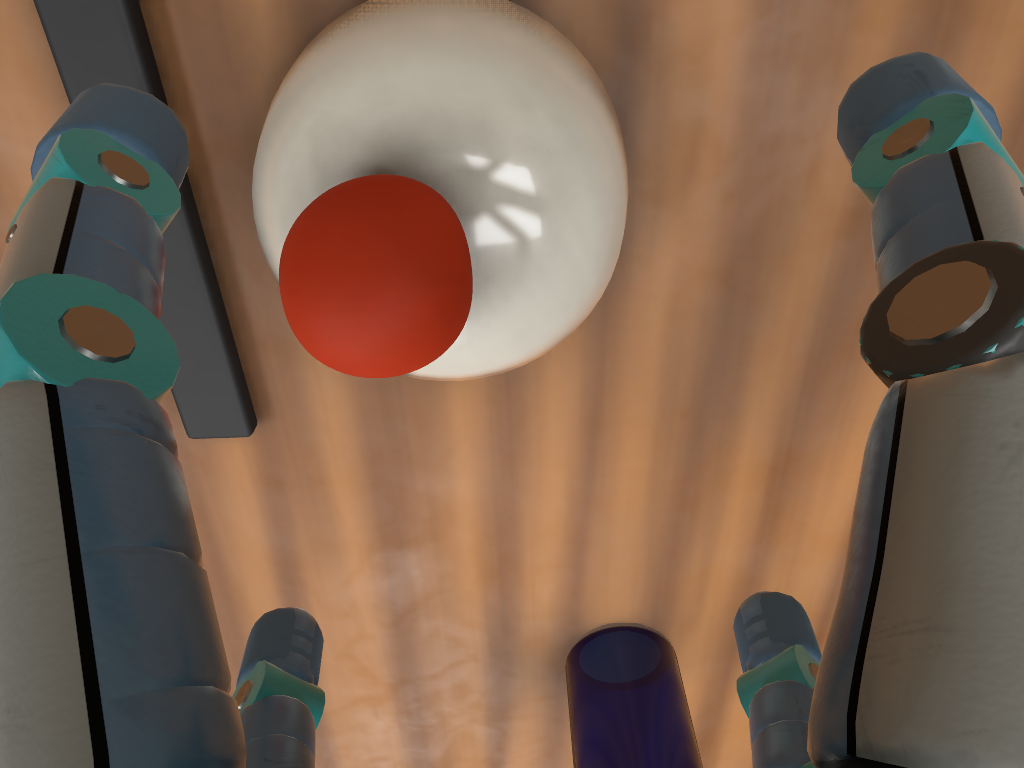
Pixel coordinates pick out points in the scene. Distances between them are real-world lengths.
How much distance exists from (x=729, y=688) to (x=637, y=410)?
0.225 m

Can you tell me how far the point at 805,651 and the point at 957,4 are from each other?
226mm

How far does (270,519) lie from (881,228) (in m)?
0.339

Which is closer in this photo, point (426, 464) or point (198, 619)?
point (198, 619)

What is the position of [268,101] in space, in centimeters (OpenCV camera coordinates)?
(-8.7, -10.1, 25.2)

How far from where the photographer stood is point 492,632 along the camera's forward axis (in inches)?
16.14

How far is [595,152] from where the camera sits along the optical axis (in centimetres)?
21.8

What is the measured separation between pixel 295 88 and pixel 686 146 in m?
0.139

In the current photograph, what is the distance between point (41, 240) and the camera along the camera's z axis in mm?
66

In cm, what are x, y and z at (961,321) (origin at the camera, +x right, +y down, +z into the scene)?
(3.6, -0.5, 5.7)

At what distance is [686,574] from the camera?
38.5cm

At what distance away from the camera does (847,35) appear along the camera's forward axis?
242 millimetres

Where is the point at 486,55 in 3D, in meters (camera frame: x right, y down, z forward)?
(-0.007, -0.094, 0.203)

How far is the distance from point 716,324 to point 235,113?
0.206 m

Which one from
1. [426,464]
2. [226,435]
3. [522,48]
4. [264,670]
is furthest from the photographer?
[426,464]

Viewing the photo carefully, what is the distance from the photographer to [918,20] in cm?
24.0

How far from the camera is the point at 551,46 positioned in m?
0.220

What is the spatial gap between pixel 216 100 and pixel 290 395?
126 mm

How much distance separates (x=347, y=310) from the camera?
174mm

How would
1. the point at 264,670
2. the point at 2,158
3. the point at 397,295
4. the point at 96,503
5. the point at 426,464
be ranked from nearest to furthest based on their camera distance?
the point at 96,503
the point at 264,670
the point at 397,295
the point at 2,158
the point at 426,464

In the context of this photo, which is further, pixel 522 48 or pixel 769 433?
pixel 769 433

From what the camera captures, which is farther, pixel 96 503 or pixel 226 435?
pixel 226 435

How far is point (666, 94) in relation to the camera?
25.2 centimetres
